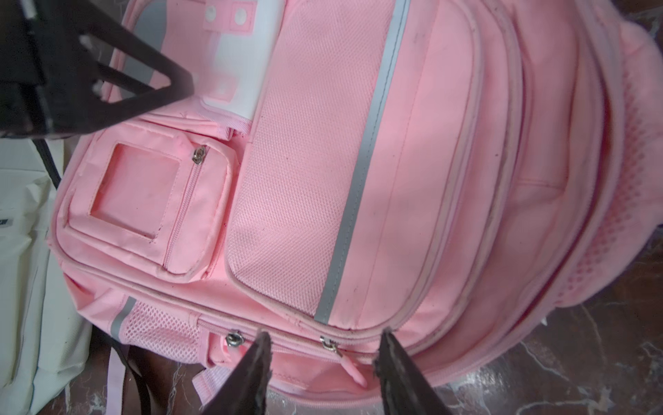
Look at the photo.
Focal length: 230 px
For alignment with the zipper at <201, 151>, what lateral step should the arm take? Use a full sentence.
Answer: The left-right offset of the zipper at <201, 151> with respect to the end effector is 0.105 metres left.
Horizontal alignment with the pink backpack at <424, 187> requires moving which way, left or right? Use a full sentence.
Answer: With respect to the fingers, the pink backpack at <424, 187> is located on the right.
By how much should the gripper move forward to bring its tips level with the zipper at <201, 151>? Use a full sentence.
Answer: The forward offset of the zipper at <201, 151> from the gripper's fingertips along the approach axis is 0.133 metres.
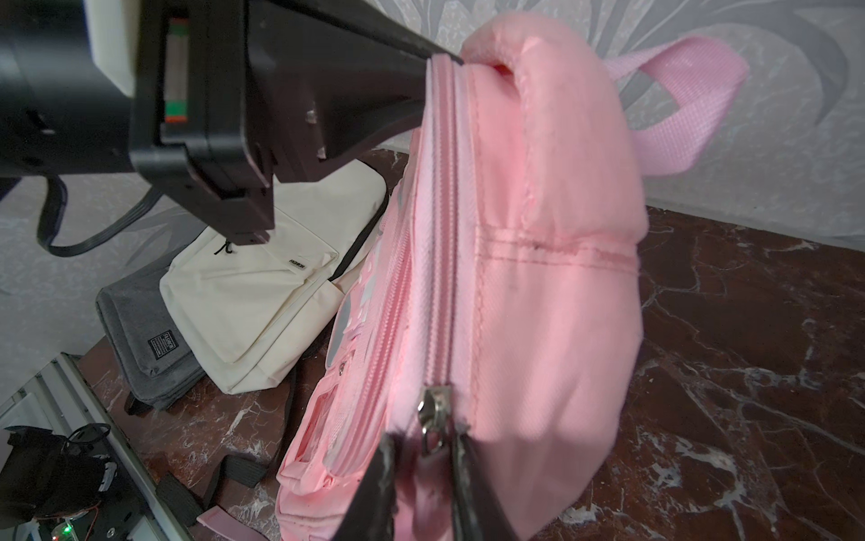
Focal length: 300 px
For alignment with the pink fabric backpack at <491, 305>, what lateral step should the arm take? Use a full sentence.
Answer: The left-right offset of the pink fabric backpack at <491, 305> with respect to the end effector is 0.018 metres right.
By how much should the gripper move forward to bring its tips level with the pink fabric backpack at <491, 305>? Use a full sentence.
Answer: The forward offset of the pink fabric backpack at <491, 305> from the gripper's fingertips along the approach axis is 0.008 metres.
